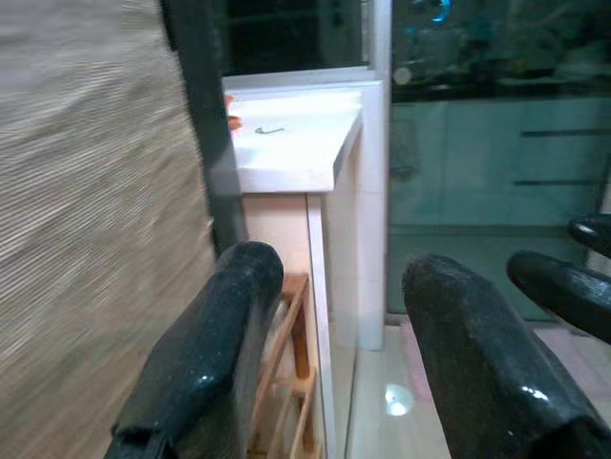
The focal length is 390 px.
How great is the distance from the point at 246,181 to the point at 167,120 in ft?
0.786

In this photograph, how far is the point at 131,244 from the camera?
7.83 inches

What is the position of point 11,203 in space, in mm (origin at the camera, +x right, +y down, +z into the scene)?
(-102, -10, 133)

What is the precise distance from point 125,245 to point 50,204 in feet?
0.160

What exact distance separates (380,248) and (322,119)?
44.0cm

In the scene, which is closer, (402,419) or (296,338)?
(296,338)

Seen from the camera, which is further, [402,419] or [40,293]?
[402,419]

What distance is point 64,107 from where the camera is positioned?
6.20 inches

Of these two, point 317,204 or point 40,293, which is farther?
point 317,204

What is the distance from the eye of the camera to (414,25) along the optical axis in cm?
103.6

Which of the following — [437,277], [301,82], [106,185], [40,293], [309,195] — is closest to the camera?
[437,277]

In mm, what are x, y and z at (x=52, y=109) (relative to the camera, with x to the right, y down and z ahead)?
(-101, -48, 151)

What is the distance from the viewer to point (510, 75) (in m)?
1.056

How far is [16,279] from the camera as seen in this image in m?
0.134

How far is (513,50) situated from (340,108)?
20.69 inches

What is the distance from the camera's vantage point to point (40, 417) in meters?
0.144

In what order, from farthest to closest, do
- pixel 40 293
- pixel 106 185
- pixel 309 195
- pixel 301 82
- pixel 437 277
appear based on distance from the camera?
1. pixel 301 82
2. pixel 309 195
3. pixel 106 185
4. pixel 40 293
5. pixel 437 277

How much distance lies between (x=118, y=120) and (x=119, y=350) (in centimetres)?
11.3

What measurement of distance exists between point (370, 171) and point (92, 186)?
867mm

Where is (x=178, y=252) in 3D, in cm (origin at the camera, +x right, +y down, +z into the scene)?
(-8.3, 1.4, 24.8)

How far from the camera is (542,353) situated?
6.1 centimetres

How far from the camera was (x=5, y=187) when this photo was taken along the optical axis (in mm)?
131

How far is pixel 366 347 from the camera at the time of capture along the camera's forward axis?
124.4cm
